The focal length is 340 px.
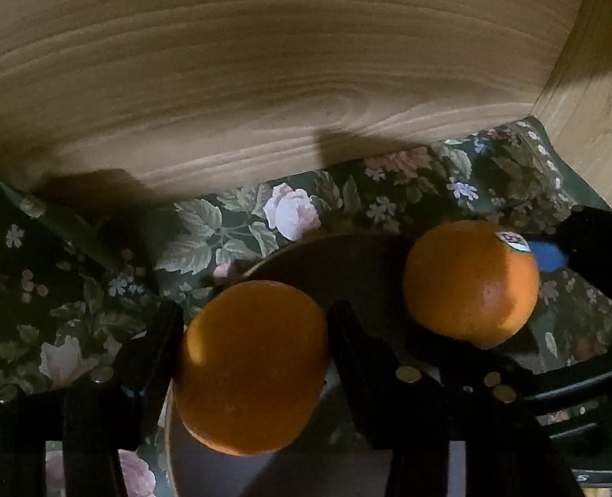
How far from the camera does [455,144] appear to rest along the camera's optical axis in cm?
26.7

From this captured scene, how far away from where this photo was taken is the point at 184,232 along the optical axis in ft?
0.559

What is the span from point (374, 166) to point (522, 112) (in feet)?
0.704

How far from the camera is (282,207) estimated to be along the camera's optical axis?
7.62 inches

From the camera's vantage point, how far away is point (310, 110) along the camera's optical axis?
184 mm

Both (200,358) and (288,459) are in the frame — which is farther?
(288,459)

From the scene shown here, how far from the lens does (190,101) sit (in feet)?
0.472

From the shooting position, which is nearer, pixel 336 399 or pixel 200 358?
pixel 200 358

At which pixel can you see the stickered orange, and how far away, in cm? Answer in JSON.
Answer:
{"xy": [470, 283], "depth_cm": 12.3}

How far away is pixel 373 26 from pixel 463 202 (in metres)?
0.137

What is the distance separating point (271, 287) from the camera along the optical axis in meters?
0.109

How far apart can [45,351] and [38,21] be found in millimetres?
156

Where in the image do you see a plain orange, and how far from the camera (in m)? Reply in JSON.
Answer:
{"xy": [252, 366], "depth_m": 0.089}

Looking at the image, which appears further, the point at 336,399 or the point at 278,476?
the point at 336,399

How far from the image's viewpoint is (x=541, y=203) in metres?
0.259

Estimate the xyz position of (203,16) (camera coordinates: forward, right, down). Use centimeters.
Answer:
(11.2, -3.9, -9.6)

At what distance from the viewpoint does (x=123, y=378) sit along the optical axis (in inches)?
2.80

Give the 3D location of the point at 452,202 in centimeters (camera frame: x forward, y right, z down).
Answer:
(22.5, 10.5, -3.0)
